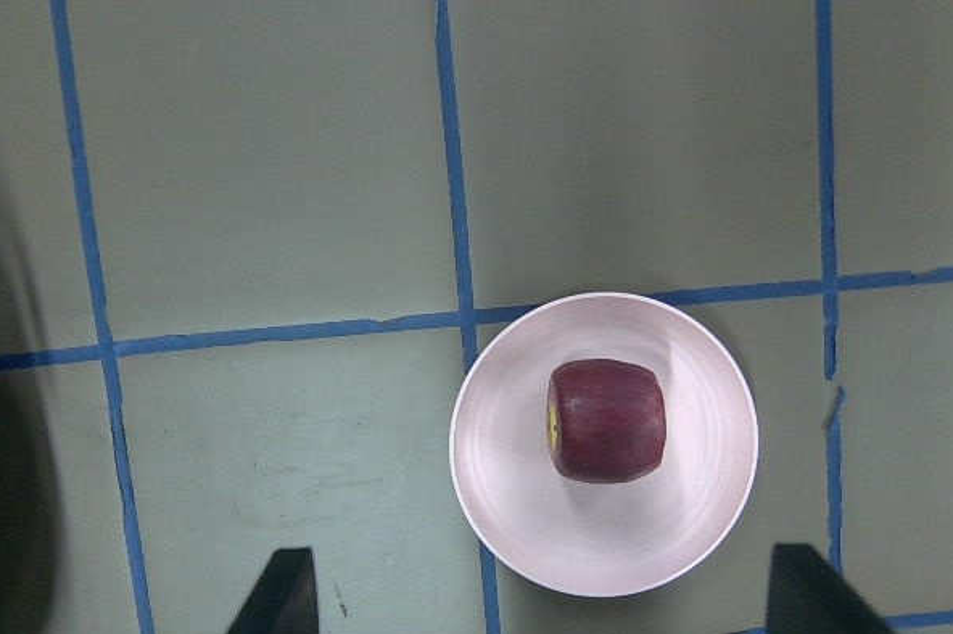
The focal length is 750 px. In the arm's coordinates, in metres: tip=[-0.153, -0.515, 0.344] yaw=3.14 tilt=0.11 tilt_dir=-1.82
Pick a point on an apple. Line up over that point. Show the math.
Apple: pixel (607, 411)
Spot straight below the gripper: (502, 394)
Gap right in the image ≈ 0.057 m
Gap up in the image ≈ -0.003 m
Image right, in the arm's axes = (cos(yaw), sin(yaw)) = (cos(3.14), sin(3.14)) = (-1.000, 0.002)
Image up, in the arm's axes = (-sin(yaw), cos(yaw)) = (-0.002, -1.000)
Move = gap right * image right + gap up * image up = 0.057 * (-1.000, 0.002) + (-0.003) * (-0.002, -1.000) = (-0.057, 0.003) m
Goal = tip + move = (-0.153, -0.515) + (-0.057, 0.003) = (-0.210, -0.512) m
Length of the move = sqrt((-0.057)^2 + 0.003^2) = 0.057 m
Already lined up (within 0.02 m)? 0.057 >= 0.02, so no
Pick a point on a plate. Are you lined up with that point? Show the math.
Plate: pixel (575, 538)
Spot straight below the gripper: (502, 394)
Gap right in the image ≈ 0.048 m
Gap up in the image ≈ -0.099 m
Image right, in the arm's axes = (cos(yaw), sin(yaw)) = (cos(3.14), sin(3.14)) = (-1.000, 0.002)
Image up, in the arm's axes = (-sin(yaw), cos(yaw)) = (-0.002, -1.000)
Move = gap right * image right + gap up * image up = 0.048 * (-1.000, 0.002) + (-0.099) * (-0.002, -1.000) = (-0.048, 0.099) m
Goal = tip + move = (-0.153, -0.515) + (-0.048, 0.099) = (-0.201, -0.416) m
Length of the move = sqrt((-0.048)^2 + 0.099^2) = 0.110 m
Lined up (within 0.02 m)? 0.110 >= 0.02, so no
